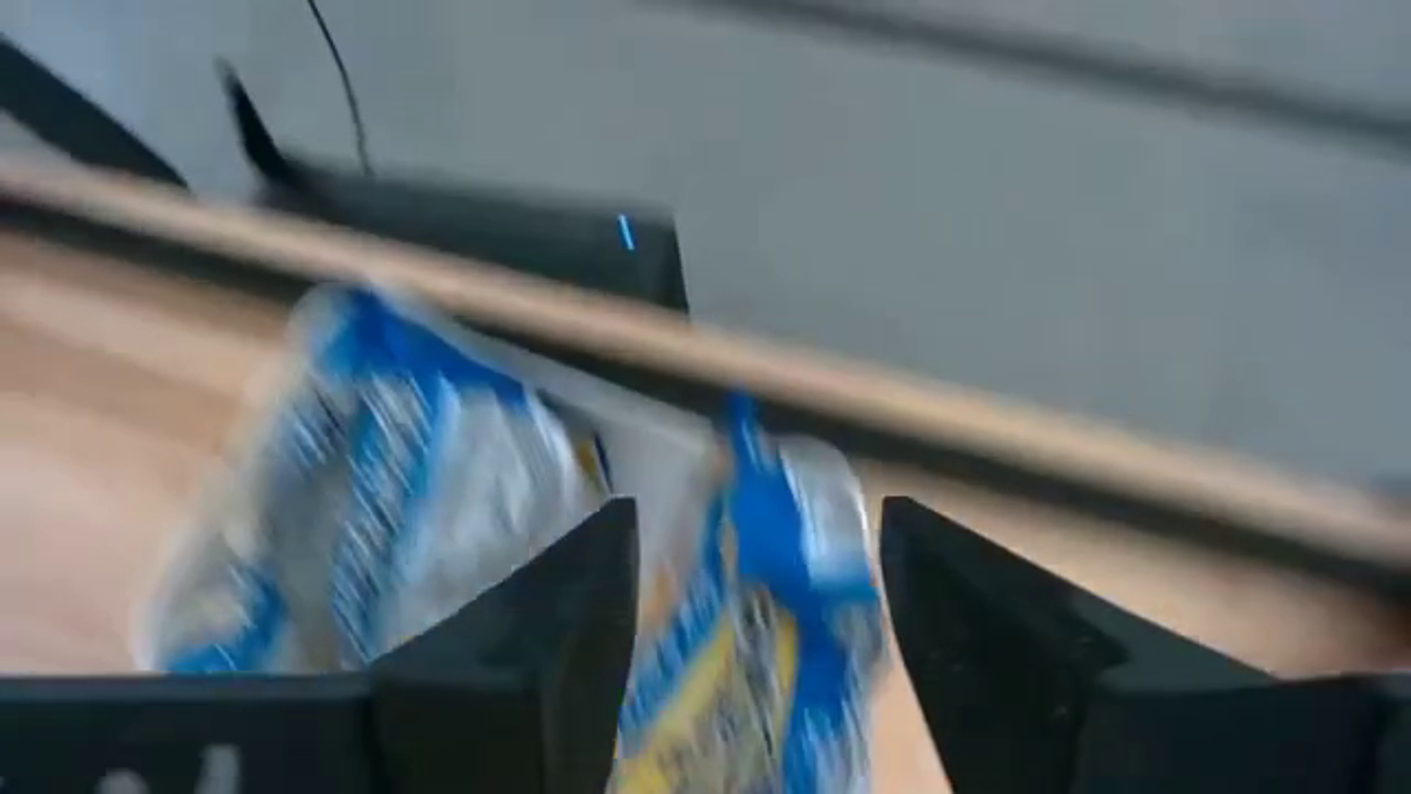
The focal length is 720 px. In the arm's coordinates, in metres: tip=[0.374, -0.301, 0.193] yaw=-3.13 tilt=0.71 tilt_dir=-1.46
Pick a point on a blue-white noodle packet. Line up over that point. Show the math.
Blue-white noodle packet: at (419, 475)
Where the gripper would land: (766, 606)
Gap right in the image ≈ -0.109 m
Gap up in the image ≈ 0.034 m
Image right, in the arm's axes = (cos(yaw), sin(yaw)) = (cos(-3.13), sin(-3.13)) = (-1.000, -0.012)
Image up, in the arm's axes = (-sin(yaw), cos(yaw)) = (0.012, -1.000)
Move = gap right · image right + gap up · image up = -0.109 · (-1.000, -0.012) + 0.034 · (0.012, -1.000) = (0.109, -0.033) m
Target = tip + move = (0.374, -0.301) + (0.109, -0.033) = (0.483, -0.334) m
Distance to move = √(0.109² + (-0.033)²) = 0.114 m
Already lined up (within 0.02 m)? 0.114 ≥ 0.02, so no
